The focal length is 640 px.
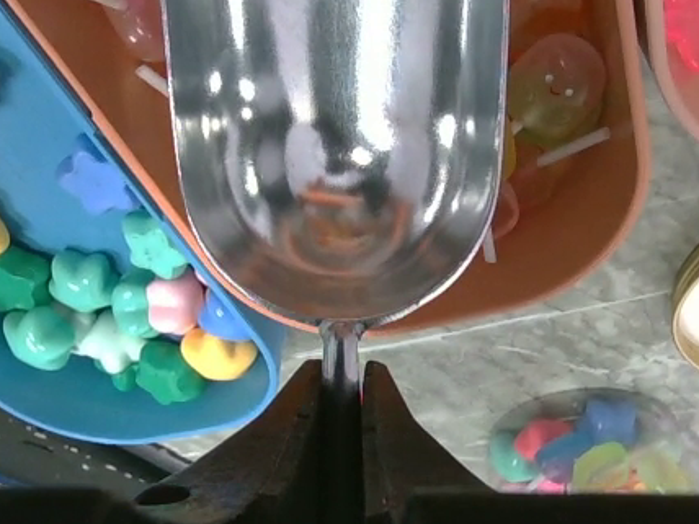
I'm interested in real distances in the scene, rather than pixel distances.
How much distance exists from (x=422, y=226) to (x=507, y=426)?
0.179m

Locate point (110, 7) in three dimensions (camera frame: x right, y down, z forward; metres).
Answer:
(-0.049, -0.052, 0.134)

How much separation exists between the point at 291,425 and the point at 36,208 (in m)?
0.137

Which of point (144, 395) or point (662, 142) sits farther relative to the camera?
point (144, 395)

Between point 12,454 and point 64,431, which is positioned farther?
point 12,454

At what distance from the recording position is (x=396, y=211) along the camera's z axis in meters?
0.120

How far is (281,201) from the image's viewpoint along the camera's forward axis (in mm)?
121

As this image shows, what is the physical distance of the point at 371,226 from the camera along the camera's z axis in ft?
0.395

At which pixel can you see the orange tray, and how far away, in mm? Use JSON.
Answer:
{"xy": [608, 219], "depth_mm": 142}

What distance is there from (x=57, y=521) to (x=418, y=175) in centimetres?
9.4

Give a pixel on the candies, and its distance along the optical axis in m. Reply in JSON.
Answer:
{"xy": [93, 301], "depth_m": 0.210}

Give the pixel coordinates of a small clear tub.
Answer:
[587,448]

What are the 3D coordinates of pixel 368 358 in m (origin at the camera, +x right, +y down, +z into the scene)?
(0.007, 0.037, 0.246)

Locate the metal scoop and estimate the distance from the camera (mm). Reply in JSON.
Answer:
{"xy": [330, 105], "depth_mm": 115}

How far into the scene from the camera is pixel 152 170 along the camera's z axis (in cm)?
14.1

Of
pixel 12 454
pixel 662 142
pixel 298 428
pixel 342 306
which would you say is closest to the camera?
pixel 298 428

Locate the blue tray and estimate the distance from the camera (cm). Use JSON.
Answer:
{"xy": [28, 105], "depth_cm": 17.4}

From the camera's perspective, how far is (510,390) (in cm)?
25.5

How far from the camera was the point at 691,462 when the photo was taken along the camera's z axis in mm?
283

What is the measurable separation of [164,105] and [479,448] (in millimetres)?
210

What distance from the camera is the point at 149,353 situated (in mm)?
211

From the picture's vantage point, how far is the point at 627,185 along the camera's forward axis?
0.443 ft
